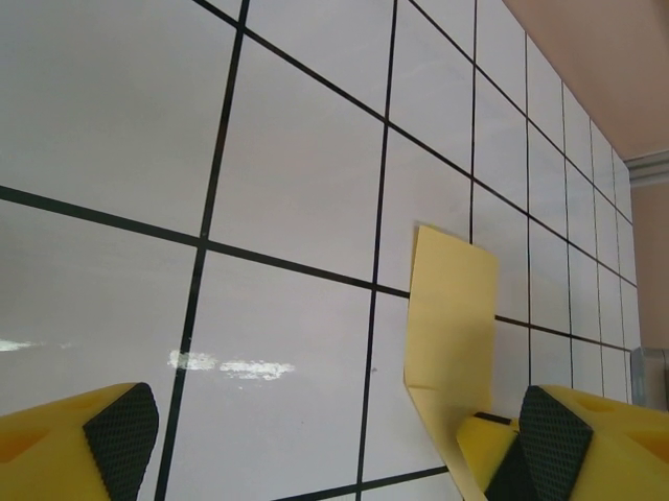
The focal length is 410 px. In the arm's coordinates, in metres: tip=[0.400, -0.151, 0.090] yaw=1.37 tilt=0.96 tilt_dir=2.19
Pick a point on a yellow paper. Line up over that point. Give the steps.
Yellow paper: at (454, 279)
Going straight down, the gripper lands at: (185, 374)
Gap right in the picture ≈ 0.182 m
Gap up in the picture ≈ 0.049 m
Picture right, in the arm's axes = (cos(yaw), sin(yaw)) = (cos(1.37), sin(1.37)) = (0.199, 0.980)
Picture up, in the arm's axes = (-sin(yaw), cos(yaw)) = (-0.980, 0.199)
Move = gap right · picture right + gap up · picture up = 0.182 · (0.199, 0.980) + 0.049 · (-0.980, 0.199) = (-0.012, 0.188) m
New position = tip + move = (0.400, -0.151) + (-0.012, 0.188) = (0.388, 0.037) m
Length of the move = √((-0.012)² + 0.188²) = 0.188 m
Lined up before the move (within 0.02 m)? 0.188 ≥ 0.02, so no
